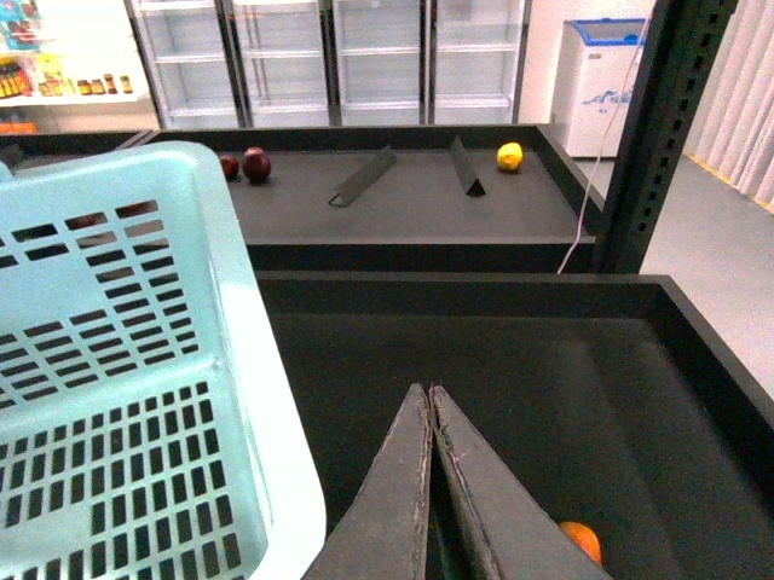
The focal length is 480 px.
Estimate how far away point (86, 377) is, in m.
0.36
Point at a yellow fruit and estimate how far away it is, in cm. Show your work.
Position in the image: (509, 156)
Endpoints: (509, 141), (509, 172)
Apparent size = 172 - 141 = 31 px
Physical size ~ 7.8 cm
Distance from the camera = focal length * physical size / apparent size = 480 * 7.8 / 31 = 120.8 cm
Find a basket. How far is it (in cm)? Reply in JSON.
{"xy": [121, 364], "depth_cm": 35.9}
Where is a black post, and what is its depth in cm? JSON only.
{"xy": [659, 121], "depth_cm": 59.5}
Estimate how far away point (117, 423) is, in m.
0.36
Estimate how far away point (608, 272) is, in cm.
75.1
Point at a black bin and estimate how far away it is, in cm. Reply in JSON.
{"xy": [677, 364], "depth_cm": 66.4}
